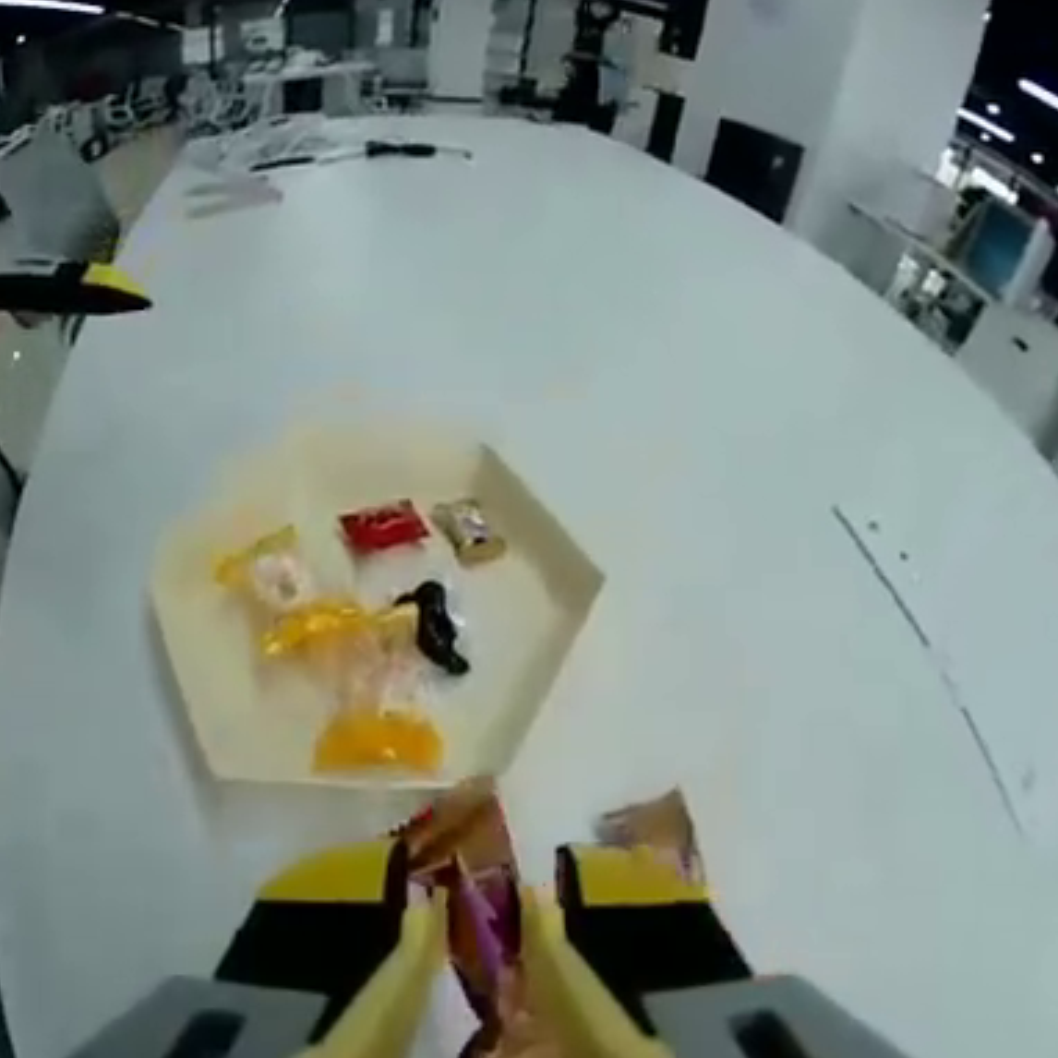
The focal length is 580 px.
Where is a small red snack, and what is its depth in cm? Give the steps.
Pixel: (383, 527)
Edge pixels: (345, 537), (421, 518)
Apparent span = sqrt((421 - 345)^2 + (537 - 518)^2) = 78 px
True span ≈ 4.1 cm
Distance from the camera = focal length * true span / apparent span = 580 * 4.1 / 78 = 30.5 cm
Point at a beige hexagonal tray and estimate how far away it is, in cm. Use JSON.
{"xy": [256, 715], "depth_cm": 24.5}
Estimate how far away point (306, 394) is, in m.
0.39
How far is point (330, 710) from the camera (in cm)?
25.0
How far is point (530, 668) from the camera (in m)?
0.27
